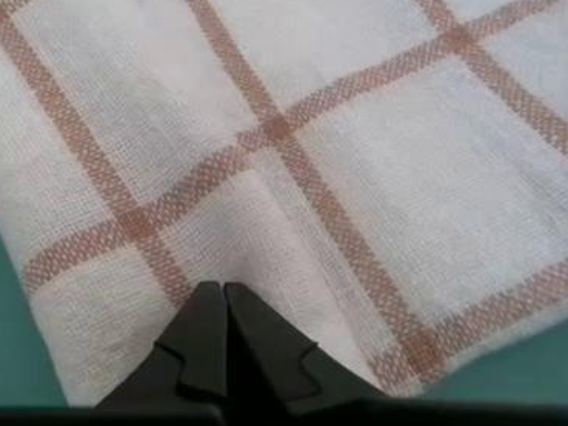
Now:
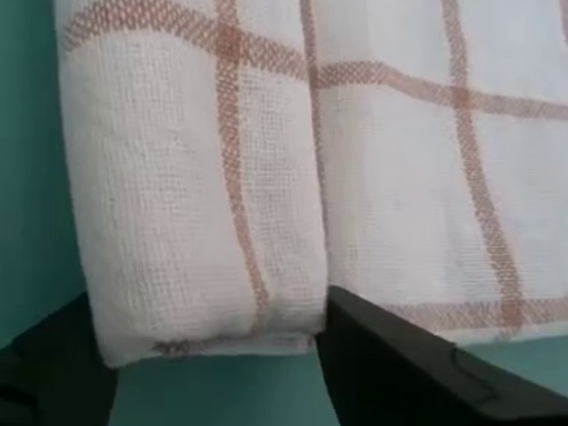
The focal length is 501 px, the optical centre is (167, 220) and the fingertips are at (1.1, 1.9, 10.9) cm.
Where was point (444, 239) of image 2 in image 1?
[519, 190]
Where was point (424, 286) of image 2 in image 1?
[521, 255]
